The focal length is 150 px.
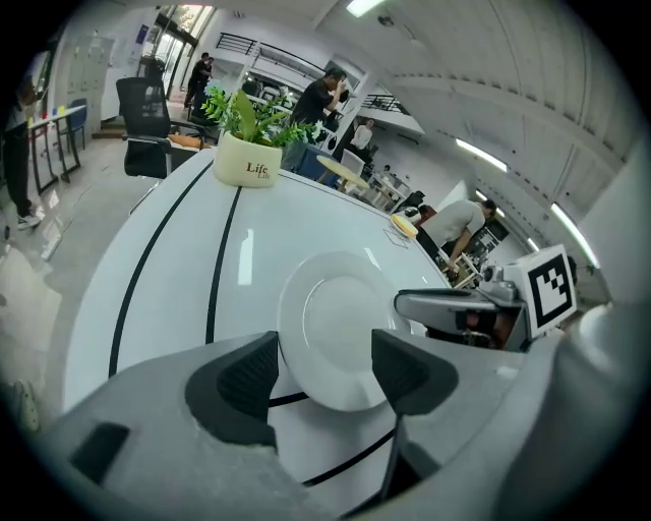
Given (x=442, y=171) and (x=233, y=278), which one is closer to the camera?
(x=233, y=278)

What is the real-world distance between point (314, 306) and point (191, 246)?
14.1 centimetres

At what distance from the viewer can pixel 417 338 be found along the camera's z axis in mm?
65

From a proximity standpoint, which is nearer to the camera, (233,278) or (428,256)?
(233,278)

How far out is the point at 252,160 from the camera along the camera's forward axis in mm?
217

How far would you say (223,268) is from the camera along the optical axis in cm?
13.8

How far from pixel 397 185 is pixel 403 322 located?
602.2cm

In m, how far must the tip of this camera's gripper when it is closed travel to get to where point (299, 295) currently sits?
0.04

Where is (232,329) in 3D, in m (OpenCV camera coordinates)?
(-0.074, 0.059, 0.107)

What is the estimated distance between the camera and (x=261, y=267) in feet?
0.53

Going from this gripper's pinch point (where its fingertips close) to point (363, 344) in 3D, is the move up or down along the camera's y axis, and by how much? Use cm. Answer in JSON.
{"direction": "down", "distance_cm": 2.0}

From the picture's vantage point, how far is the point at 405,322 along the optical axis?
161mm

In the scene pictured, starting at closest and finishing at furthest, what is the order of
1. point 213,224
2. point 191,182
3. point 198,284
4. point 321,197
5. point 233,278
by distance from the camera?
1. point 198,284
2. point 233,278
3. point 213,224
4. point 191,182
5. point 321,197

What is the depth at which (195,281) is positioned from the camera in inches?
4.51

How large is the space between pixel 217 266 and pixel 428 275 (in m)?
0.52

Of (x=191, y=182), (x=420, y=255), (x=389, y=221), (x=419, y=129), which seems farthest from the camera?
(x=419, y=129)

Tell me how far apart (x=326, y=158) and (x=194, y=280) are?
1.67 m

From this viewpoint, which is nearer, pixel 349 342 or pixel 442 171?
pixel 349 342

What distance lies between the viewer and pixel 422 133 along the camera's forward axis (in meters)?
3.56

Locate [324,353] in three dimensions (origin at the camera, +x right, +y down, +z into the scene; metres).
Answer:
(0.001, 0.073, 0.103)

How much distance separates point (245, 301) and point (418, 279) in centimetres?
38.8

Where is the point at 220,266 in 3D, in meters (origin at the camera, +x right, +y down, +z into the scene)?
(-0.104, 0.010, 0.137)

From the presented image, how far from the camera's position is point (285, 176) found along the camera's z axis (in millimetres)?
368

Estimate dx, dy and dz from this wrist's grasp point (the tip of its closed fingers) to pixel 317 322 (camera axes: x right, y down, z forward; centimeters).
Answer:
(-1.3, 0.0, 0.8)

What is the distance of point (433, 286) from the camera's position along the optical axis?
38.6 cm

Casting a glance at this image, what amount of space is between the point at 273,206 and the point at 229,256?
13.5cm

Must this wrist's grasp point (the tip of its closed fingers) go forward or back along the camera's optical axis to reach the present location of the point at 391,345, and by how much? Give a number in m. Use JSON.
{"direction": "back", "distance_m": 0.043}
